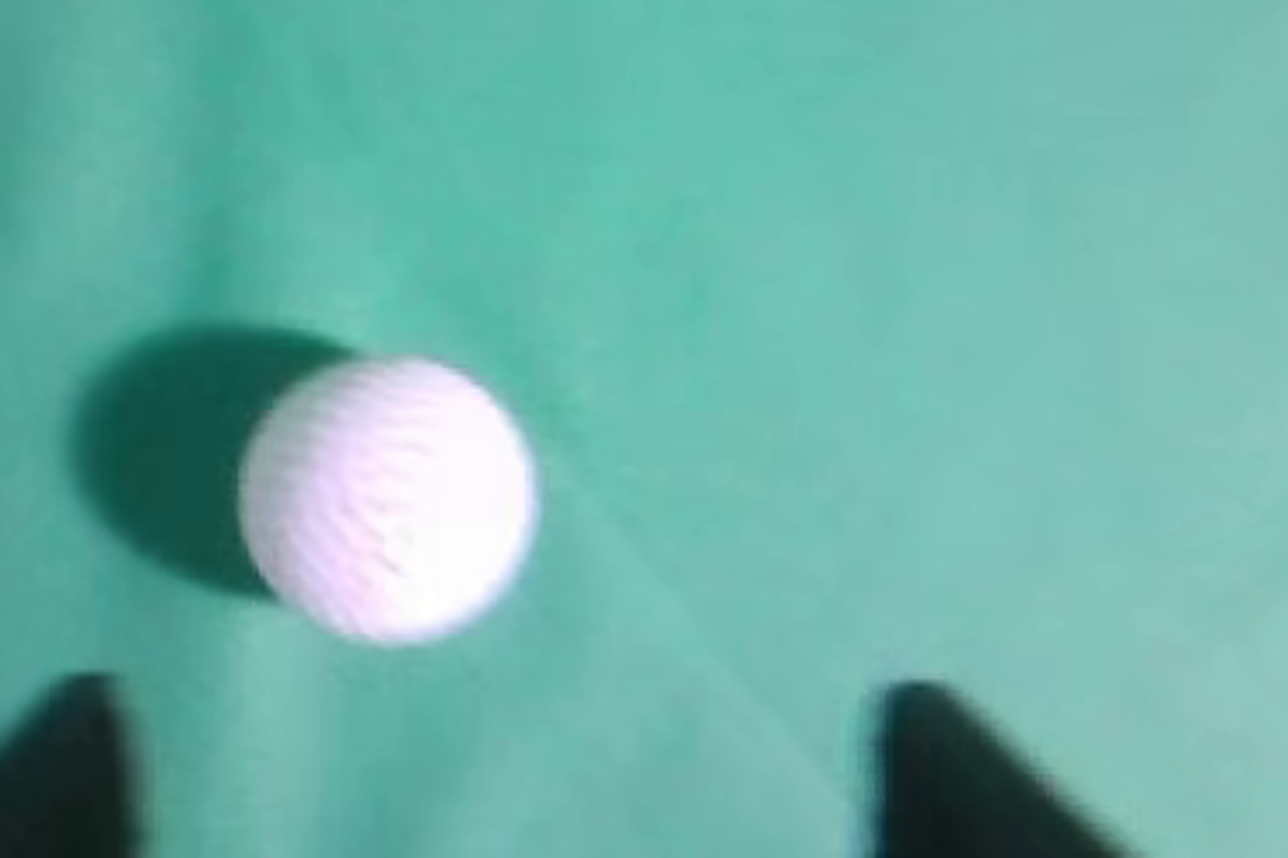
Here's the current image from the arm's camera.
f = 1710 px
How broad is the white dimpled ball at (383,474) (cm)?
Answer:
3.8
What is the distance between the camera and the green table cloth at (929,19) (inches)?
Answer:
10.0
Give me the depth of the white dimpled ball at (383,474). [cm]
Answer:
21.1
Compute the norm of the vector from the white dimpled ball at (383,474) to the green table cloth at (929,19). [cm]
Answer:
10.9
